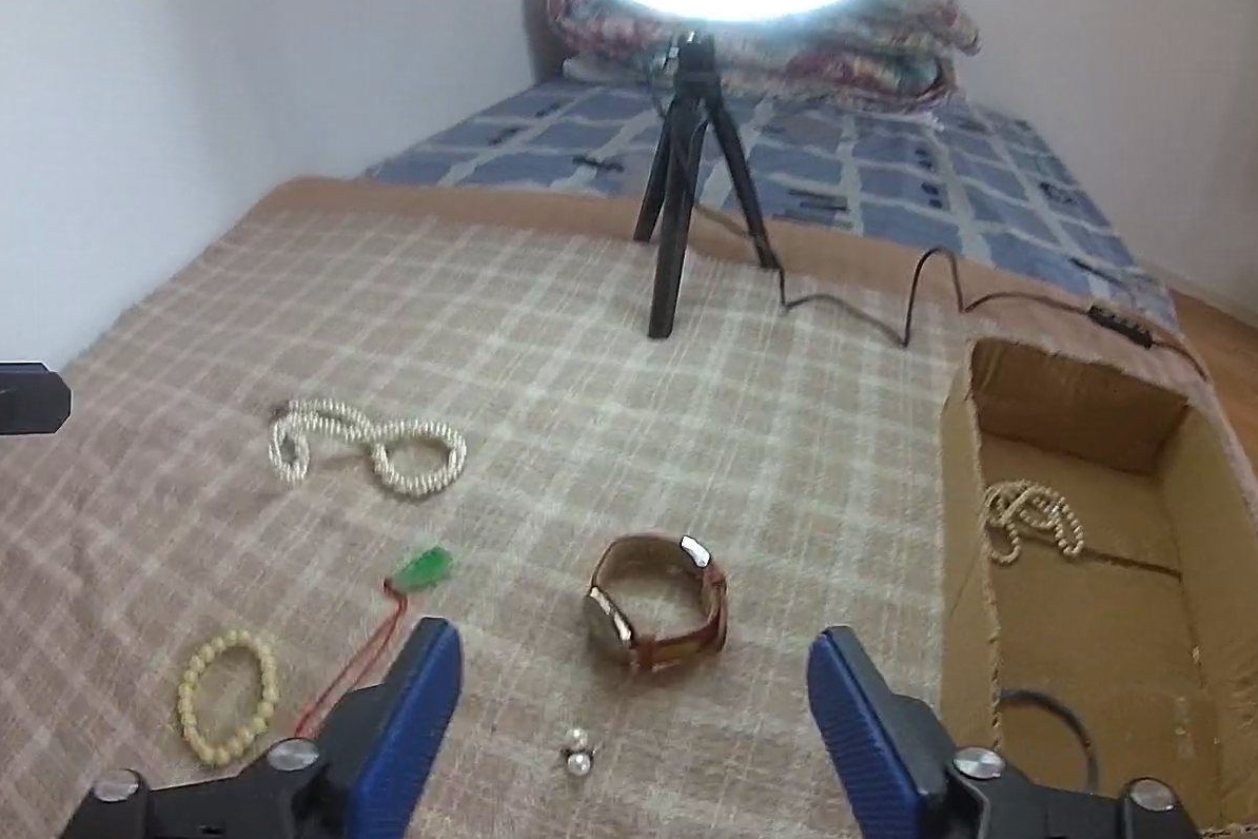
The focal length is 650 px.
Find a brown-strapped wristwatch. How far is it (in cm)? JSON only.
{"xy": [684, 554], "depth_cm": 27.7}
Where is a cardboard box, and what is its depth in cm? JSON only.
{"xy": [1163, 640], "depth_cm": 23.4}
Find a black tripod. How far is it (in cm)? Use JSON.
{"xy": [695, 108], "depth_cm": 37.7}
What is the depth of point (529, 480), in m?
0.32
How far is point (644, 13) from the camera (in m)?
0.94
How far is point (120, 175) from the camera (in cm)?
41.8
